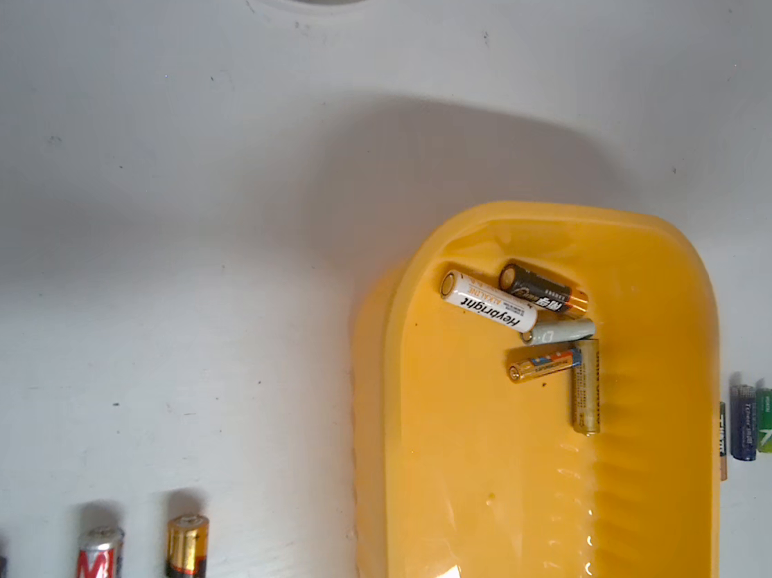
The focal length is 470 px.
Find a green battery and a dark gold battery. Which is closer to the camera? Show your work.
Green battery: at (764, 391), depth ~ 33.9 cm
Dark gold battery: at (187, 529), depth ~ 16.5 cm
Comparison: 16.5 < 33.9
Closer to the camera: dark gold battery
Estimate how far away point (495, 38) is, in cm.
22.9
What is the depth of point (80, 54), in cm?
15.6
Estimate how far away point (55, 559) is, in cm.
15.8
